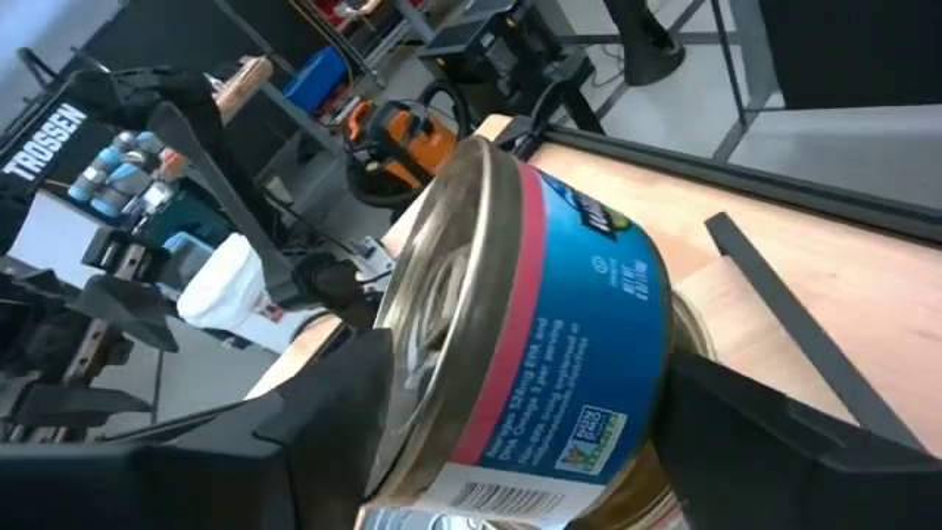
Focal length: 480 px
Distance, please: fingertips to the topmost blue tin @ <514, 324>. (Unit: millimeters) Something like 32 millimeters.
